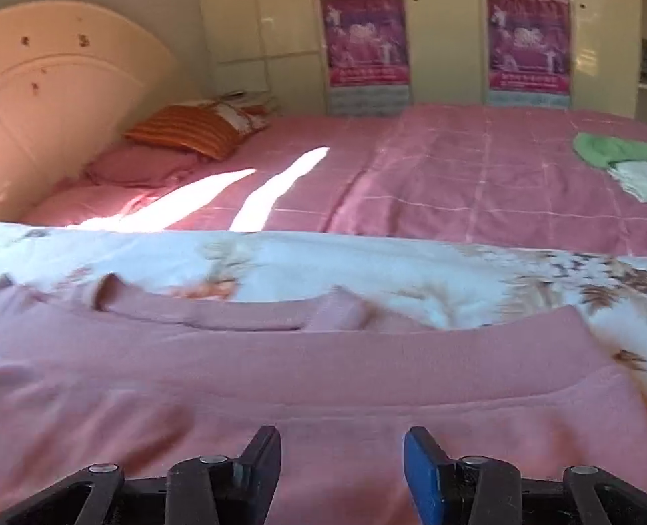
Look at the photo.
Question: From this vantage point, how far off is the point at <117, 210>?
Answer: 126.8 centimeters.

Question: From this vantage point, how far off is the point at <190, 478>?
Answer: 8.5 centimeters.

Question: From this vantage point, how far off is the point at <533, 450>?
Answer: 16.6 centimeters.

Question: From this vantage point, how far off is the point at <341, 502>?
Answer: 16.2 centimeters.

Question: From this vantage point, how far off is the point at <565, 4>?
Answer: 177.5 centimeters.

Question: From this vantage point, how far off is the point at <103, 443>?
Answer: 19.1 centimeters.

